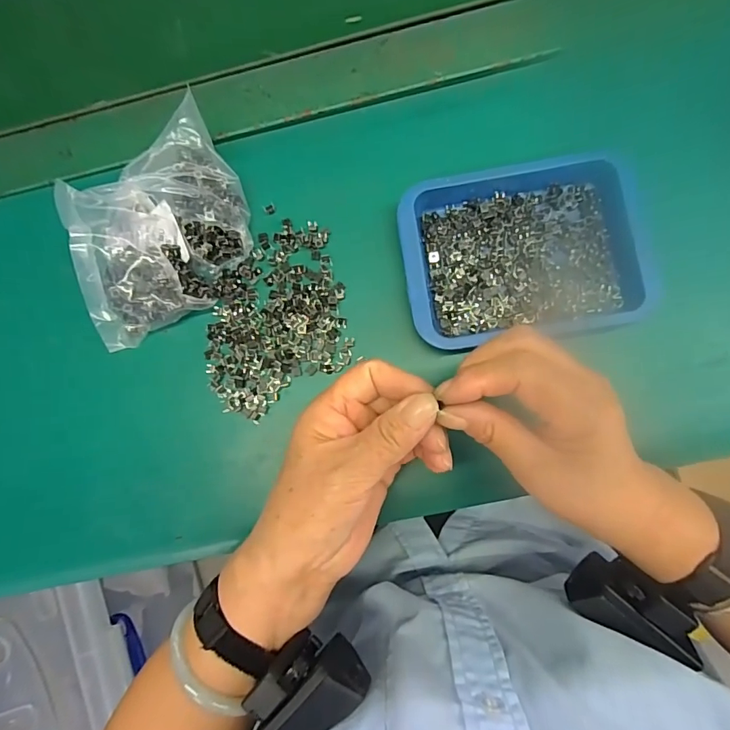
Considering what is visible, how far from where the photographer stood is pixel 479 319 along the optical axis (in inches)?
12.70

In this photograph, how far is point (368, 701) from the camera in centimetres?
23.5

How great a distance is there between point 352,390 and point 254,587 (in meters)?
0.110

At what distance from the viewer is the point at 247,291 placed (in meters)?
0.344

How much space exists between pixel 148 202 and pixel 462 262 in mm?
227

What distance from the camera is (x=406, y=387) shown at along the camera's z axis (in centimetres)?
23.8

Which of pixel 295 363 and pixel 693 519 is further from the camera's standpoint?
pixel 295 363

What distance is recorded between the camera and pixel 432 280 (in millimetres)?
327

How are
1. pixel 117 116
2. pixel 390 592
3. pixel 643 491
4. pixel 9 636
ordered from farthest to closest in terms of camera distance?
pixel 9 636 > pixel 117 116 > pixel 390 592 > pixel 643 491

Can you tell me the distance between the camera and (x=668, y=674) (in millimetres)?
227

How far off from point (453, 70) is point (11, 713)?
99.7 cm

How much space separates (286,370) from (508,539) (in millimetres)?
251

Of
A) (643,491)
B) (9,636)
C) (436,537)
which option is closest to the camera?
(643,491)

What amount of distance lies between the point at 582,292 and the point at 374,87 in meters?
0.215

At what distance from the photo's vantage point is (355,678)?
9.10 inches

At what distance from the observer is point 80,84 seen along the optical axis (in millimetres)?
398

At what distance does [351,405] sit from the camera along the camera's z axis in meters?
0.241

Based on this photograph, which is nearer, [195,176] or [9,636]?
[195,176]

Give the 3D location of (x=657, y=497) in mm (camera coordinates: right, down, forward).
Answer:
(149, 67, 238)

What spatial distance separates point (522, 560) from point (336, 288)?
0.272 m

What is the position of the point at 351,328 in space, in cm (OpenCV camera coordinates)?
(-1.0, -2.7, 33.7)

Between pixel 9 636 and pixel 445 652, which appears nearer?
pixel 445 652

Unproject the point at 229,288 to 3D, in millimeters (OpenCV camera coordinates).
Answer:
(-99, -56, 343)
